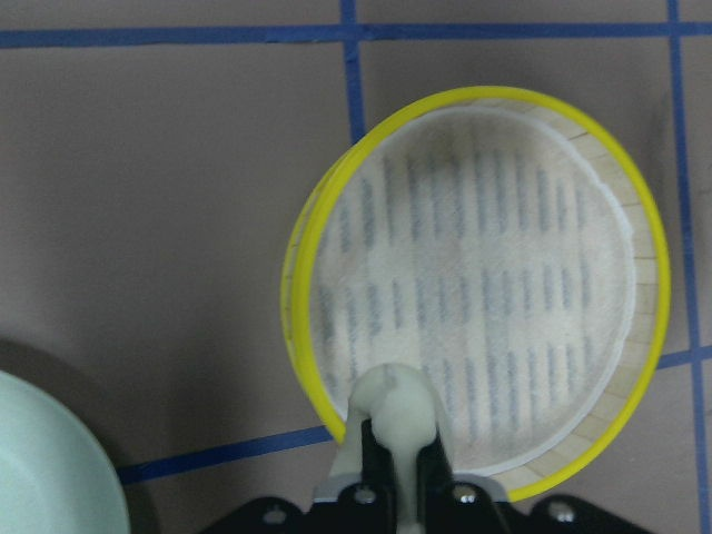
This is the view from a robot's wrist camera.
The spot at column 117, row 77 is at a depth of 28.3 centimeters.
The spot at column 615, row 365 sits 31.5 centimeters from the camera.
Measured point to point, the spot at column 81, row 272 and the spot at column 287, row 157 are 13.1 centimeters apart.
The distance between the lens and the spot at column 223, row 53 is 29.6 centimeters.
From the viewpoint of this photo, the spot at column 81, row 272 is 28.2 centimeters away.
